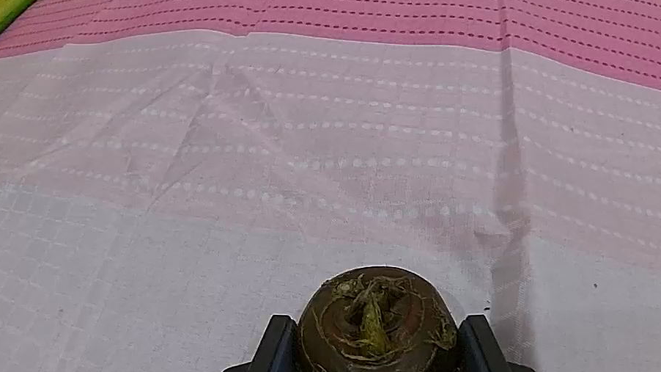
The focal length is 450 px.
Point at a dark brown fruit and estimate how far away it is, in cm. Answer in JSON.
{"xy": [376, 333], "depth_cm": 9.9}
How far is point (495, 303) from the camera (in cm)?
12.2
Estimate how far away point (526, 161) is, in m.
0.158
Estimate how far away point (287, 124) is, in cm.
17.5
